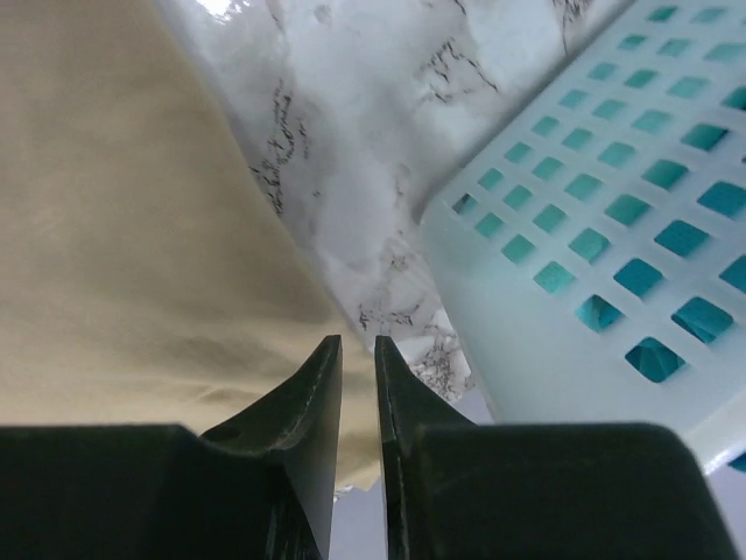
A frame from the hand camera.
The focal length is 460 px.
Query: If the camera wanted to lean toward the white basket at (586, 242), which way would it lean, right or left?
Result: Right.
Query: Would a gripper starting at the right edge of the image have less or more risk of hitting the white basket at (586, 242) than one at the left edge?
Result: More.
